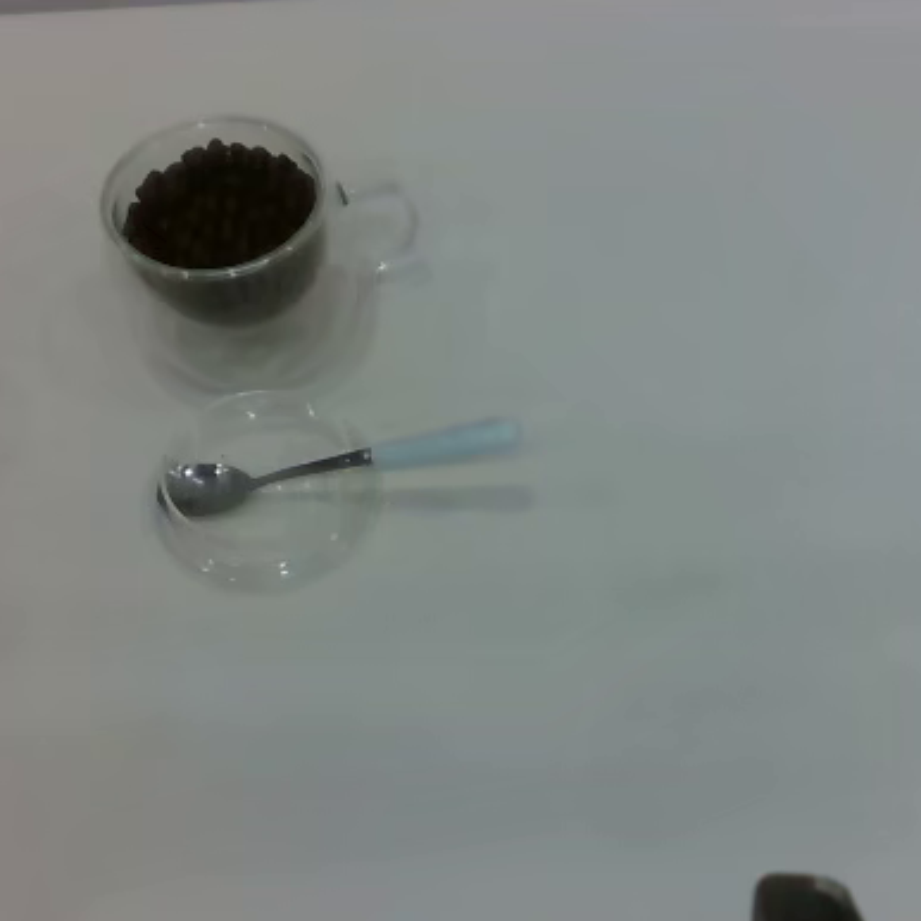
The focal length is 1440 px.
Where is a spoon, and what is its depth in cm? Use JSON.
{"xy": [205, 486], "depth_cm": 56.8}
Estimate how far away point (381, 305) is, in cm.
62.4
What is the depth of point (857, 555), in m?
0.549
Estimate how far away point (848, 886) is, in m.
0.481
